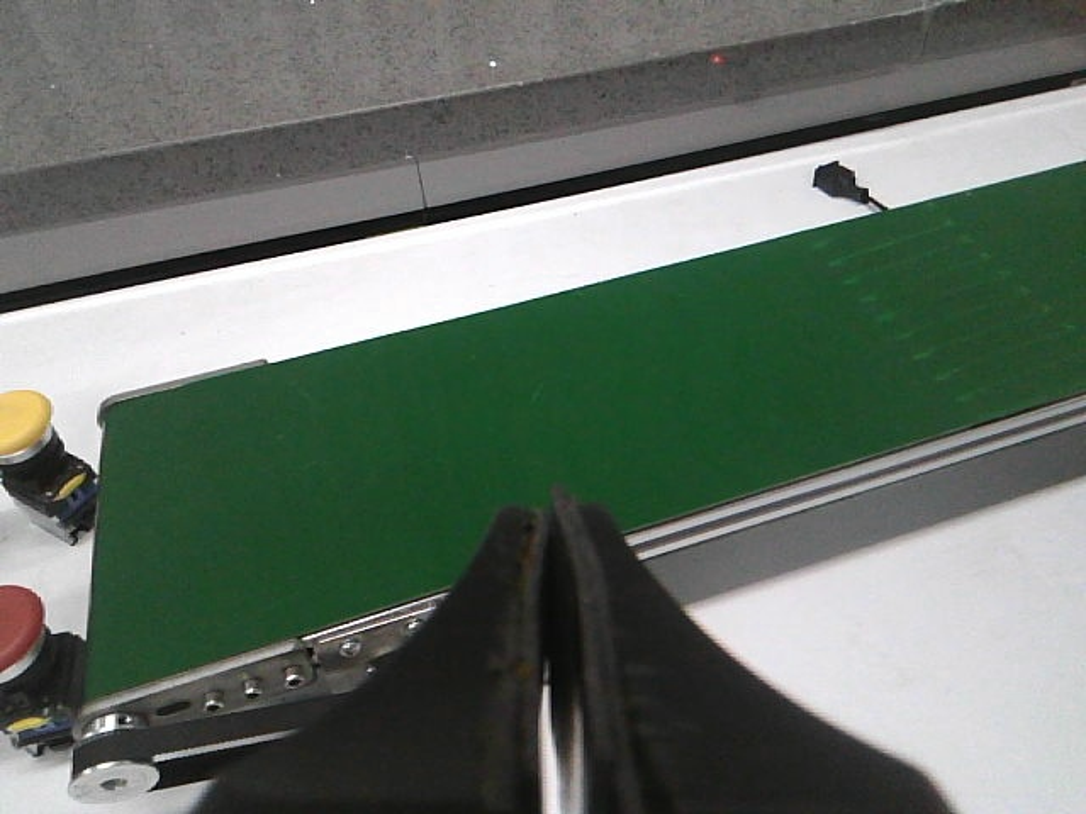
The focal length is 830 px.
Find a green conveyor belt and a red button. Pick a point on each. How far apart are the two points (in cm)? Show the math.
Green conveyor belt: at (289, 499), depth ≈ 34.8 cm
Red button: at (21, 606), depth ≈ 31.3 cm
Difference in the image plane ≈ 9.5 cm
Depth difference = 34.8 − 31.3 = 3.5 cm
Distance = √(difference in the image plane² + depth difference²) = √(9.5² + 3.5²) = 10.1 cm
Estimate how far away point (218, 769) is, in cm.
29.7
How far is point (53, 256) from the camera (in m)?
0.540
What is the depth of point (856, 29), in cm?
57.6
